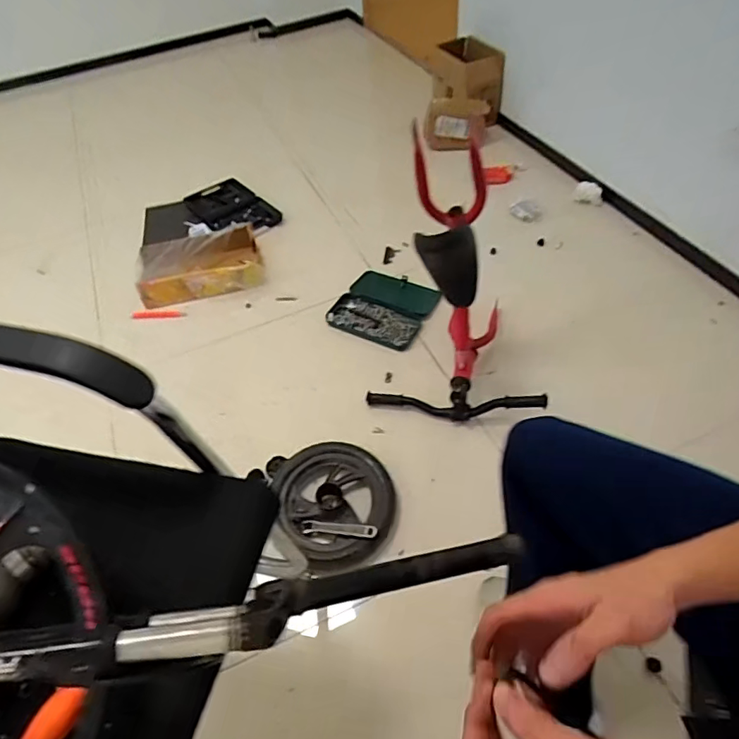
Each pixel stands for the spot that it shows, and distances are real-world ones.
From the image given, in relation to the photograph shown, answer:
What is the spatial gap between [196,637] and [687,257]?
1455 millimetres

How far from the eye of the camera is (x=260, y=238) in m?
1.676

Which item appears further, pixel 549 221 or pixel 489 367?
pixel 549 221

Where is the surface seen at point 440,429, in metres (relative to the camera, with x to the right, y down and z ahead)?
(0.160, 0.134, 1.173)

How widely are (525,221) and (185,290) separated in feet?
3.424

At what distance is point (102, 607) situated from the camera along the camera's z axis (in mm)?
475

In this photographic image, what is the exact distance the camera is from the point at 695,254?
1.366 m

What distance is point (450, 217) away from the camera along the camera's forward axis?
1.021m

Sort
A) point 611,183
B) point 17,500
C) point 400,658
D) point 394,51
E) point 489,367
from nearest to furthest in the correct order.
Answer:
point 17,500
point 400,658
point 489,367
point 611,183
point 394,51

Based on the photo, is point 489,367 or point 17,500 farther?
point 489,367

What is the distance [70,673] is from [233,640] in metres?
0.119

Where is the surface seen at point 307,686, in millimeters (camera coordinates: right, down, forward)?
(-105, 541, 888)

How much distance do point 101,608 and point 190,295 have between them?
115.6 centimetres

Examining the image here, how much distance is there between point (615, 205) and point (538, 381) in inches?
25.21

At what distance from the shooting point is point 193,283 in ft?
4.867

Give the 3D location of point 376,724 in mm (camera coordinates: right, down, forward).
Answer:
(12, 591, 866)

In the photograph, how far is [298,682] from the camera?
2.922 ft

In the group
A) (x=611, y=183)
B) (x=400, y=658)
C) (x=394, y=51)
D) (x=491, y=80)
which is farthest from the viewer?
(x=394, y=51)

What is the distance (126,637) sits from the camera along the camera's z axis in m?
0.415

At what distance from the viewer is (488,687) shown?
333 millimetres

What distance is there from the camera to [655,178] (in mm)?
1380

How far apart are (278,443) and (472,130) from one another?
4.446 ft

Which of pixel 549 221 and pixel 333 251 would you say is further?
pixel 333 251
